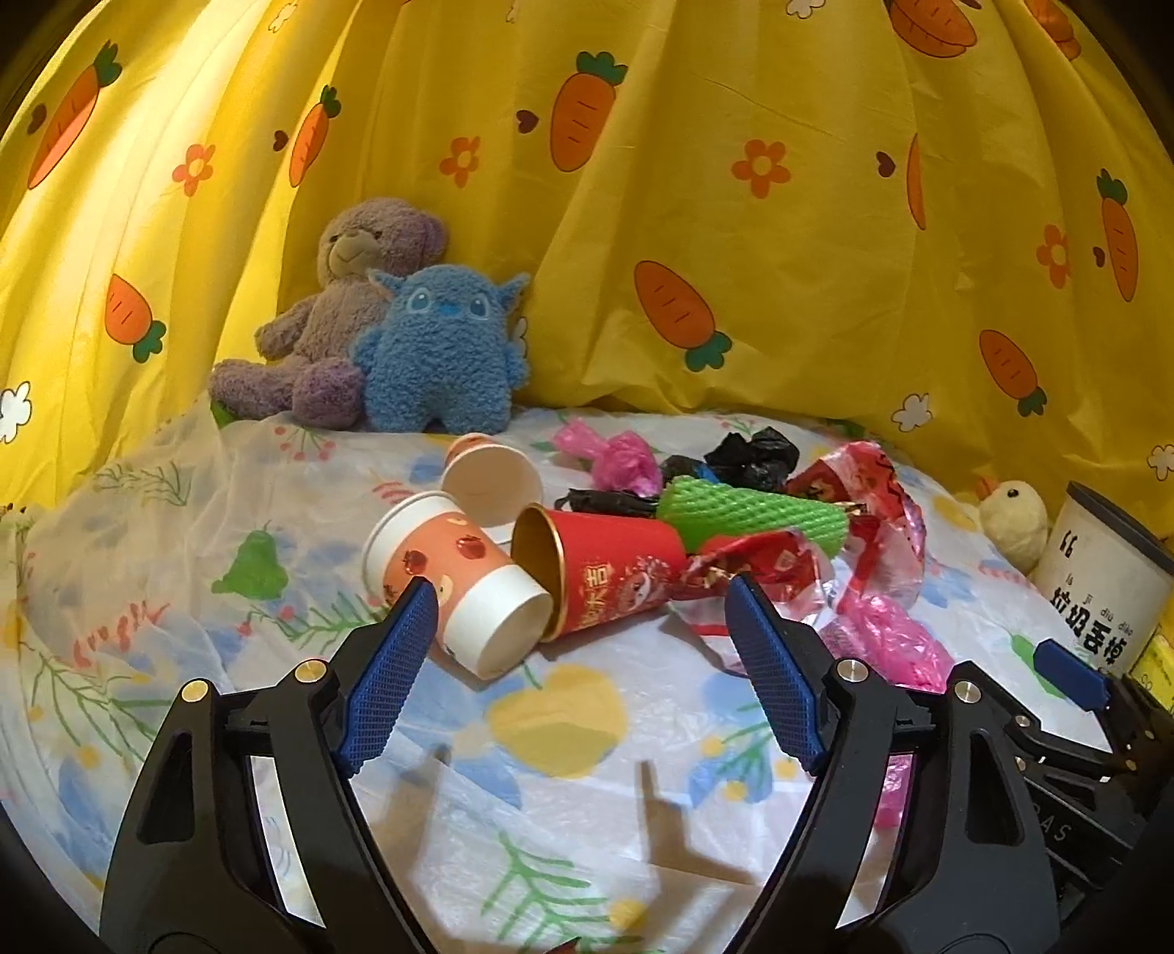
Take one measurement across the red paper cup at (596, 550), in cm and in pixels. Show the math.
True size ≈ 5.8 cm
Edge pixels: (585, 513), (618, 618)
Size in the image = √((618 − 585)² + (618 − 513)²) = 110 px
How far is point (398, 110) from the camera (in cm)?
46.0
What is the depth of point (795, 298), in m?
0.465
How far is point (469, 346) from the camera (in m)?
0.452
